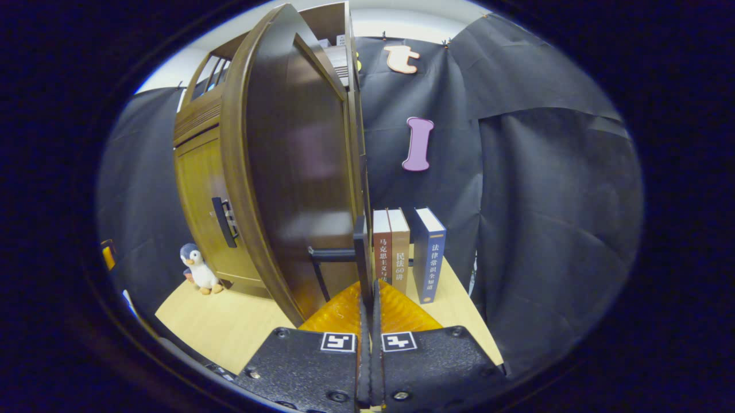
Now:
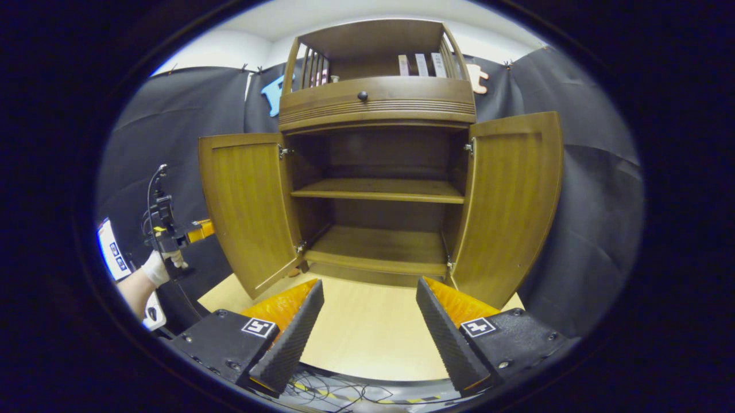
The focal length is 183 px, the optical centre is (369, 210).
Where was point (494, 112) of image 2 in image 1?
[426, 90]
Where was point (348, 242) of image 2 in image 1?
hidden
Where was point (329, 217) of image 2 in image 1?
hidden
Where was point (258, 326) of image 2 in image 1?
on the gripper
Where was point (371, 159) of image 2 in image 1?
hidden
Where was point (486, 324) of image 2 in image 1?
on the gripper
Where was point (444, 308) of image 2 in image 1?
on the gripper
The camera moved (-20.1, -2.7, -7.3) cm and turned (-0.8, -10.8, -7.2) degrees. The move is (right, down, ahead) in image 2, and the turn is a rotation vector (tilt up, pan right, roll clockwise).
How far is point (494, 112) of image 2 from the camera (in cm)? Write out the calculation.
Match in image 1: (426, 90)
Lens distortion: too large to triangulate
Depth ≈ 68.7 cm
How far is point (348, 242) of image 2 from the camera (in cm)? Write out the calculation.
Match in image 1: hidden, so can't triangulate
Depth ≈ 65.2 cm
